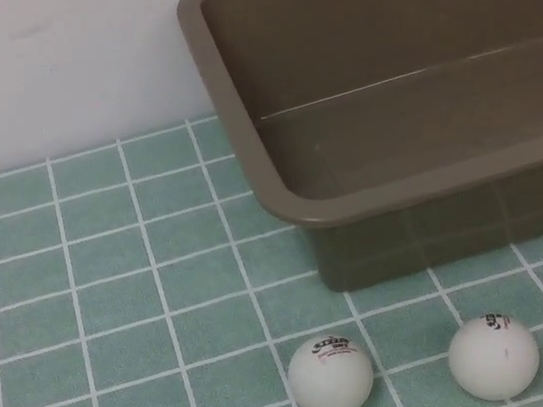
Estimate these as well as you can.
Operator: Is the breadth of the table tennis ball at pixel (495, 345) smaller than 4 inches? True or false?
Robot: True.
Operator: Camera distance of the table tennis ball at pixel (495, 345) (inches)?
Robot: 16.0
